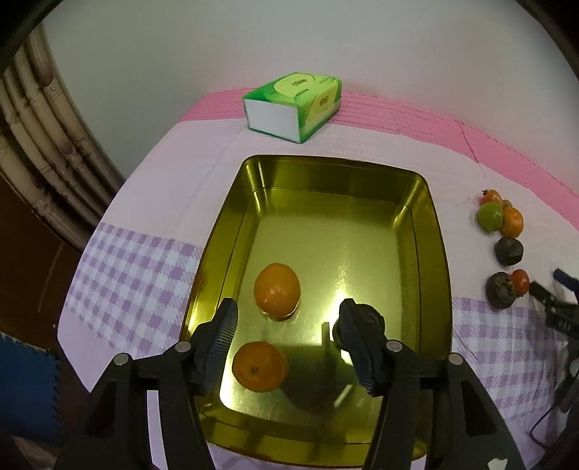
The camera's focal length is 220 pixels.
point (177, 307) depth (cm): 18
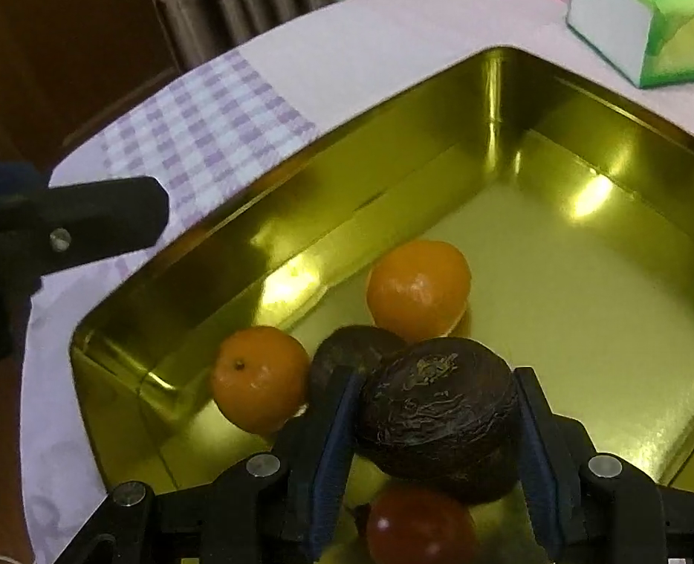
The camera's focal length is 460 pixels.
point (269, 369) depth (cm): 15
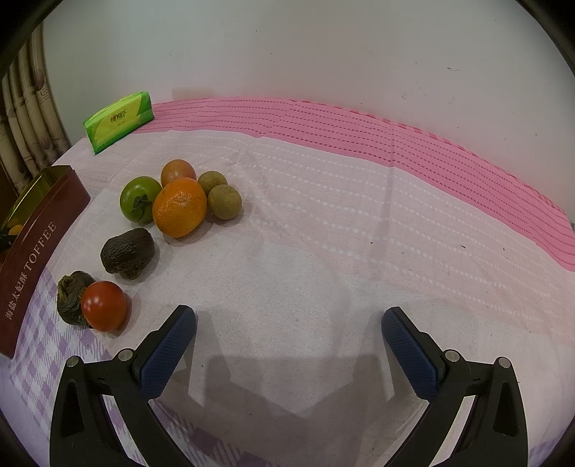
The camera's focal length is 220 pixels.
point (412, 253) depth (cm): 14
